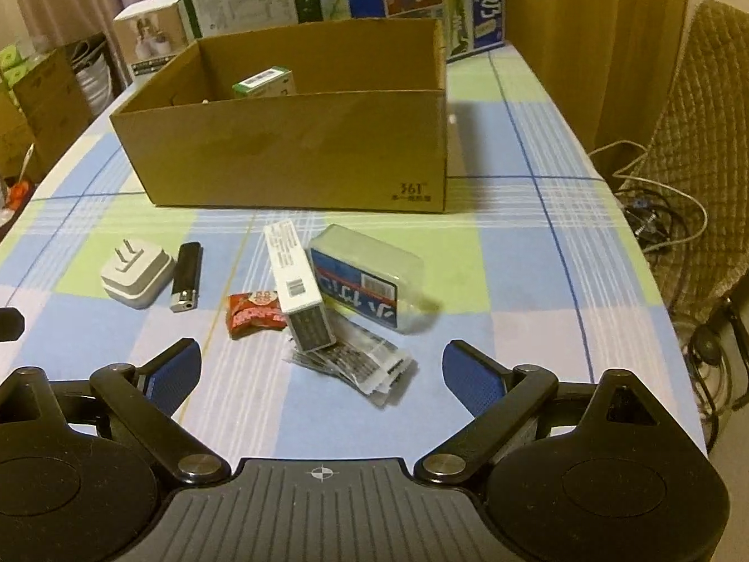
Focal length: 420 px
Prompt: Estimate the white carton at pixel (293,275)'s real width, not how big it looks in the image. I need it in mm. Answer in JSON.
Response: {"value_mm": 26}

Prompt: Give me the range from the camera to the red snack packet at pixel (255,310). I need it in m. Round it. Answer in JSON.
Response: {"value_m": 0.32}

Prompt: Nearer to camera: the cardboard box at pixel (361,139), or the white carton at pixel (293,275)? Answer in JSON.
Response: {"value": "white carton"}

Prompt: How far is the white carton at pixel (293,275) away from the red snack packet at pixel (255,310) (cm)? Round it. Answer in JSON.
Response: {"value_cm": 6}

